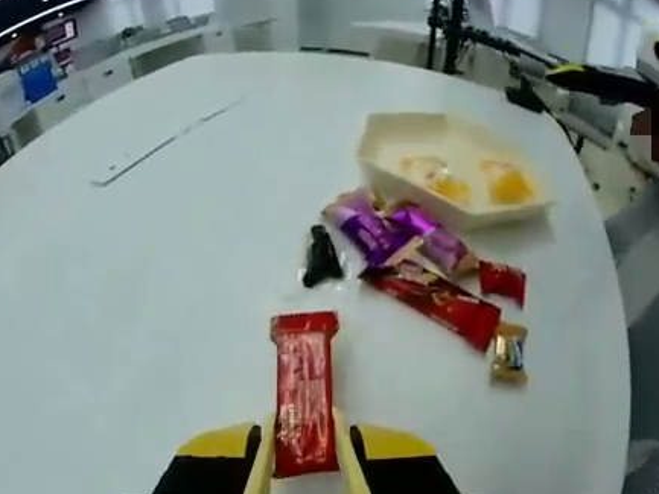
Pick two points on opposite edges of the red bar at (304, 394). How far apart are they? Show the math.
Actual size ≈ 2.5 cm
Edge pixels: (278, 395), (333, 394)
Size in pixels = √((333 - 278)² + (395 - 394)²) = 55 px
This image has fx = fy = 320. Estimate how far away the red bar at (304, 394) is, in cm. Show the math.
Depth = focal length · actual size / size in pixels = 320 · 2.5 / 55 = 14.5 cm
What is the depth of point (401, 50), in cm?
170.7
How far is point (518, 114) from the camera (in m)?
0.466
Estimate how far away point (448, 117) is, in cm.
34.2
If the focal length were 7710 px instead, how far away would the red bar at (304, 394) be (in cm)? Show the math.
Depth = focal length · actual size / size in pixels = 7710 · 2.5 / 55 = 350.5 cm
